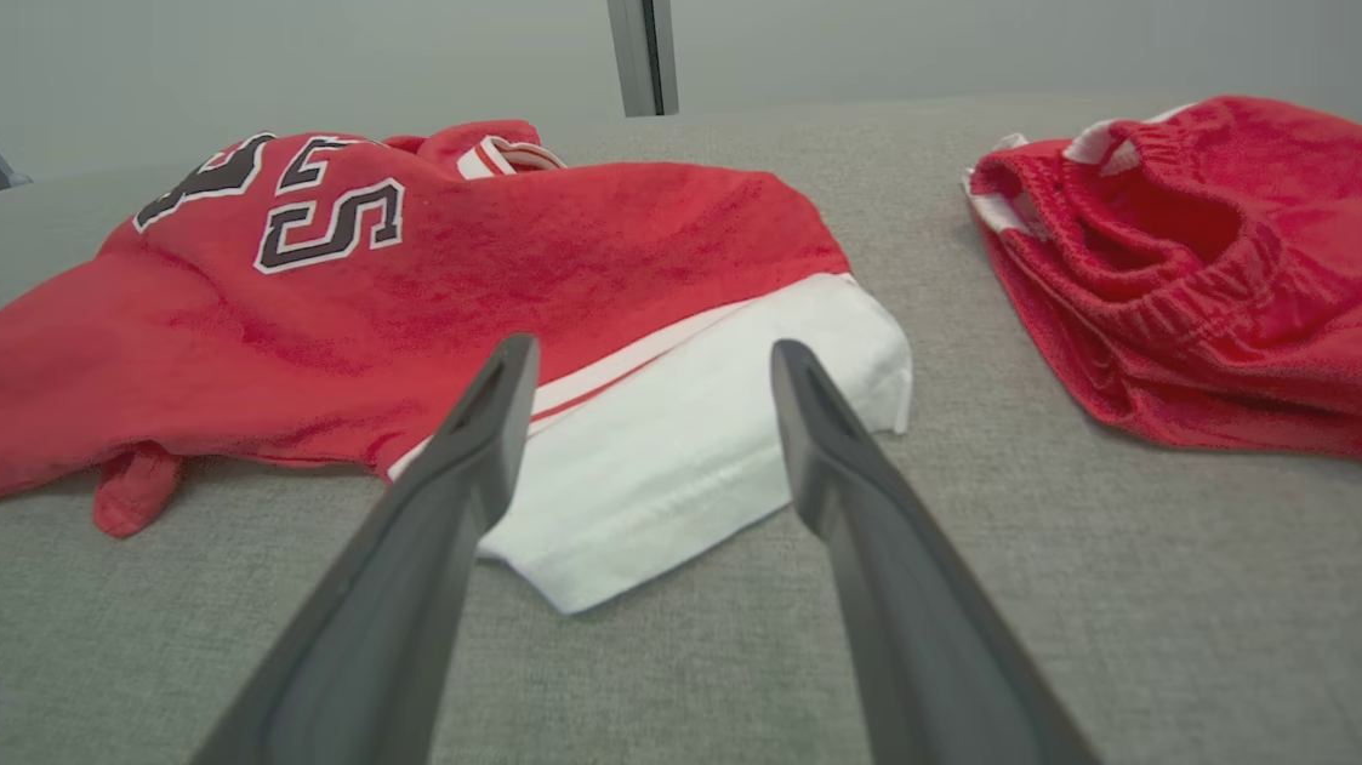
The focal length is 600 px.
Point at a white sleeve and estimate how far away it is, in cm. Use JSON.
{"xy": [714, 475], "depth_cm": 15.3}
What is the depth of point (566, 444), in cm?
16.1
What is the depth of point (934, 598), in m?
0.065
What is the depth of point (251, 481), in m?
0.184
